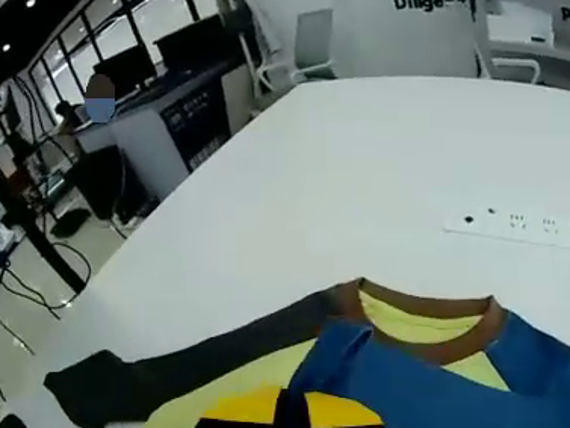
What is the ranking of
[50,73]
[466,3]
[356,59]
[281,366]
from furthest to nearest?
[50,73], [356,59], [466,3], [281,366]

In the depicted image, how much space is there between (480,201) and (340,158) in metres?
0.224

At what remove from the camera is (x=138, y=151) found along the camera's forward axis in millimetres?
1991

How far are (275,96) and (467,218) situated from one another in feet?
6.539

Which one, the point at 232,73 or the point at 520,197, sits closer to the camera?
the point at 520,197

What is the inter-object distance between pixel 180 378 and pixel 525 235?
0.369 metres

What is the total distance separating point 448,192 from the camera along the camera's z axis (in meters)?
0.352

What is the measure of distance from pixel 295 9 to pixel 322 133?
6.129 ft

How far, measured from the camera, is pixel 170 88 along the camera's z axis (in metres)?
1.884

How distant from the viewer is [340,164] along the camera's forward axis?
0.469 metres

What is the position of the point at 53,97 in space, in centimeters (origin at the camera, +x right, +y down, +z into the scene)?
(-414.9, -223.5, 439.4)

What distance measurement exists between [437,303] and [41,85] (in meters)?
6.656

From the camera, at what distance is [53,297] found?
5.772ft

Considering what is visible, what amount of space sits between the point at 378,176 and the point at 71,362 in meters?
0.464

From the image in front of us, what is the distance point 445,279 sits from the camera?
0.853 feet

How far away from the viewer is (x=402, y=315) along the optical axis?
0.240 meters

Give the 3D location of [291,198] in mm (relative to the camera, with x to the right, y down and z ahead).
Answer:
(8, -20, 428)

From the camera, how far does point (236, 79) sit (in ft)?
7.194

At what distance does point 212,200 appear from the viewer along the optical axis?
1.603 feet

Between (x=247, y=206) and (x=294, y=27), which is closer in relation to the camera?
(x=247, y=206)

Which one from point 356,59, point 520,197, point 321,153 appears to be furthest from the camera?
point 356,59

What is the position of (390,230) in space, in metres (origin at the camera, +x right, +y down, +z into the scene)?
(0.113, 0.017, 0.329)

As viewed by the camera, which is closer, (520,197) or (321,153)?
(520,197)
